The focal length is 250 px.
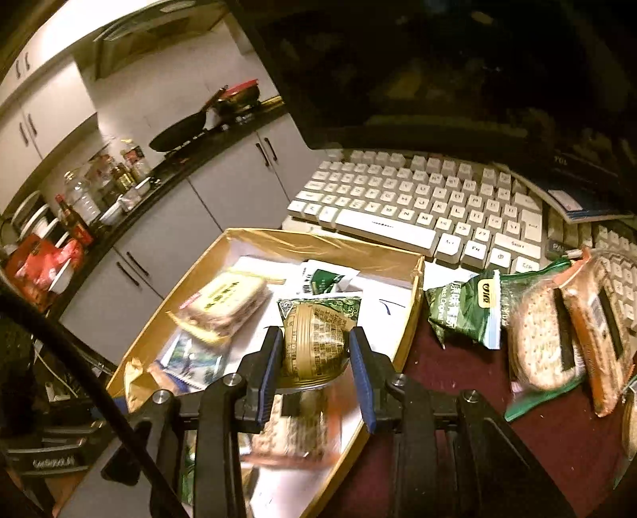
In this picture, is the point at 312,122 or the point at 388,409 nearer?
the point at 388,409

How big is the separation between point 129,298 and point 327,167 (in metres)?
0.845

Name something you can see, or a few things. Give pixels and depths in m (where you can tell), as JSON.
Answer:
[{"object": "white keyboard", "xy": [418, 211], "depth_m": 0.214}, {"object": "green packet", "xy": [466, 311], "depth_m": 0.141}, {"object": "maroon cloth", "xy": [518, 430]}, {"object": "dark monitor", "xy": [438, 72]}, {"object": "tray", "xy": [319, 241], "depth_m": 0.222}, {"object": "small green-and-gold snack packet", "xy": [315, 339], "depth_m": 0.110}]

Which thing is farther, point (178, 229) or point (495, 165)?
point (178, 229)

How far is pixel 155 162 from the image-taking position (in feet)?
3.079

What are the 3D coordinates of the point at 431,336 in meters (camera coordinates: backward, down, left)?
(-0.162, 0.047, -0.084)

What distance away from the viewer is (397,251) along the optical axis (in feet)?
0.578

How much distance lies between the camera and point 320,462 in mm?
113

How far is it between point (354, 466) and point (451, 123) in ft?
1.021

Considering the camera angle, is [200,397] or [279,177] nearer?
[200,397]

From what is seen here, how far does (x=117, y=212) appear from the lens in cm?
69.0

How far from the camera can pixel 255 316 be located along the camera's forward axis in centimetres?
22.6

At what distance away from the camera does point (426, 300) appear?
17.8 centimetres

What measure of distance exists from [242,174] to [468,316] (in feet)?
3.276

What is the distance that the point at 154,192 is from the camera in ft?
2.284

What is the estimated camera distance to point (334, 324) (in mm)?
118

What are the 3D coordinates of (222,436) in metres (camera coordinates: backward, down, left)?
(-0.051, 0.044, 0.025)

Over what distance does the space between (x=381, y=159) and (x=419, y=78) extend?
0.112 metres
